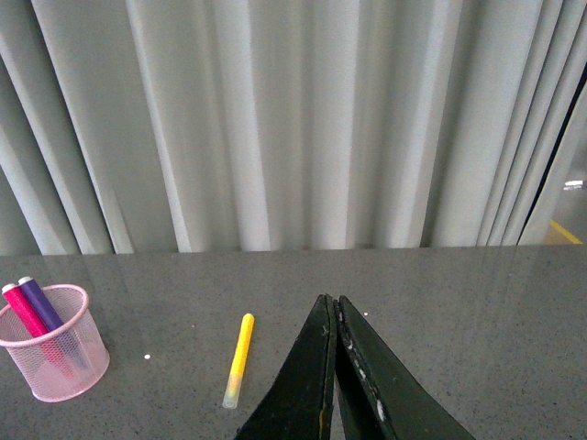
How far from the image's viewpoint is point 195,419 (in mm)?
378

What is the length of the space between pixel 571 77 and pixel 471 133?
0.136m

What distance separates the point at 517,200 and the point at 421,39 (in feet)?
1.028

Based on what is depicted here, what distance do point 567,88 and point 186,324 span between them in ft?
2.016

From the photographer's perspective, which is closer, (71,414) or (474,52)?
(71,414)

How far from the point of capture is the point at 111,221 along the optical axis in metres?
0.633

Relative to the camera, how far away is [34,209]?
613mm

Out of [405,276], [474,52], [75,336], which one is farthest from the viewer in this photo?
[405,276]

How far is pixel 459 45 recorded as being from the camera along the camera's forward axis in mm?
513

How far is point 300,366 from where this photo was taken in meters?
0.071

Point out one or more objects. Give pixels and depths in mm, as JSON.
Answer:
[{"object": "cup", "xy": [55, 357], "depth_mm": 364}]

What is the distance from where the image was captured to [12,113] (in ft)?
1.730

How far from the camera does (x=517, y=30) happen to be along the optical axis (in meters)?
0.456

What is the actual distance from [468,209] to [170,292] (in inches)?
19.86

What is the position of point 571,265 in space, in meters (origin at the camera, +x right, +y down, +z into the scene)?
(0.457, 0.067, 0.595)

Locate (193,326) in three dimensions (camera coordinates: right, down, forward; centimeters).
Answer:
(-13.6, 14.0, 49.7)

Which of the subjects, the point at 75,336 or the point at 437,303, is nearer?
the point at 75,336

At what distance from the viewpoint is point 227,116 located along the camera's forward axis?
0.576 meters
